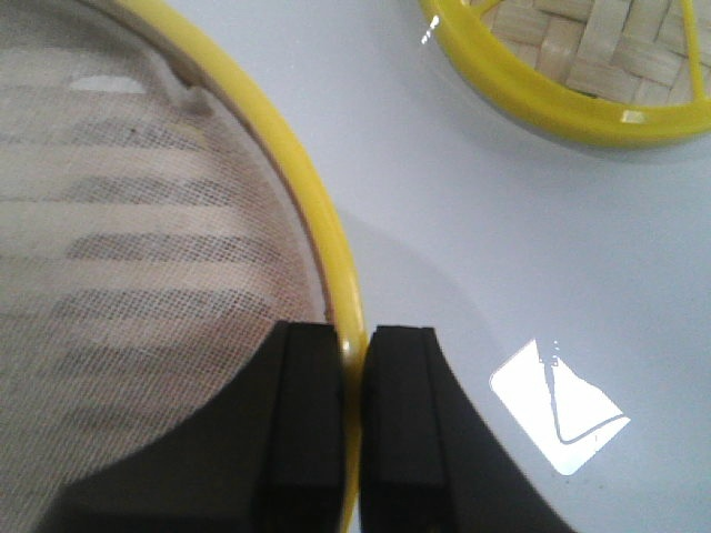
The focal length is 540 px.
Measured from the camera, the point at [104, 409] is 14.9 centimetres away.
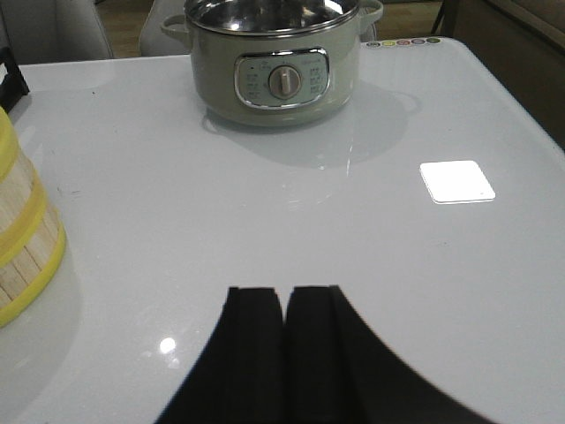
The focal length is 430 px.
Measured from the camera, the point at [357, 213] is 48.3 centimetres away.
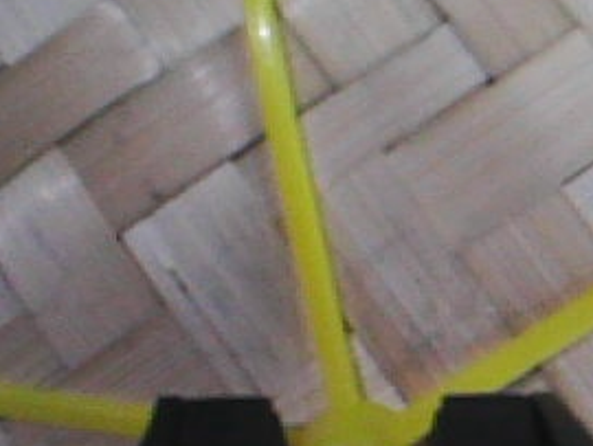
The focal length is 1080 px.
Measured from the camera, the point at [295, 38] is 13.9 centimetres away.
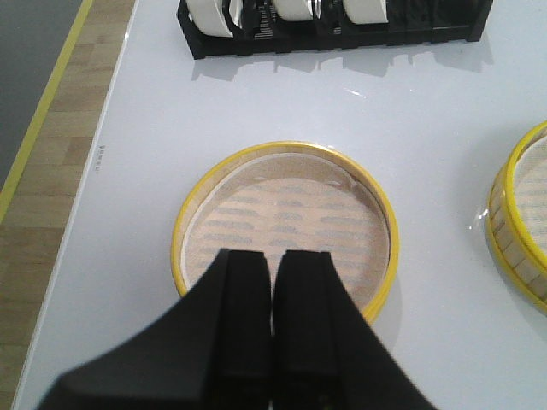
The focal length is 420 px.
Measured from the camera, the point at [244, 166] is 47.4 centimetres away.
